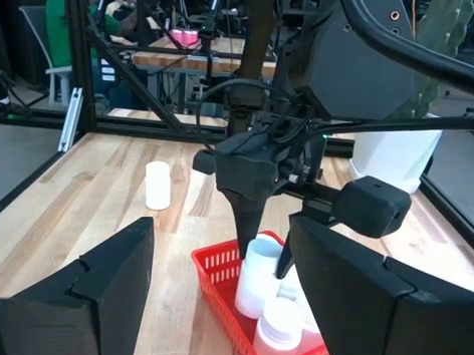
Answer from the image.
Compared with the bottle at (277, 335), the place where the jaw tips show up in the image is higher.
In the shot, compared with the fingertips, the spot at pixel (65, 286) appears lower.
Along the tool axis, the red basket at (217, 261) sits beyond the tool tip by 0.232 meters.
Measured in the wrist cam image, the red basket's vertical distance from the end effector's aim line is 0.172 meters down.
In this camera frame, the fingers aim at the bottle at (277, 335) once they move down.
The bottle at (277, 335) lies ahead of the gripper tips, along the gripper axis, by 0.117 meters.
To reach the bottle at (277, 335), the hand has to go right.
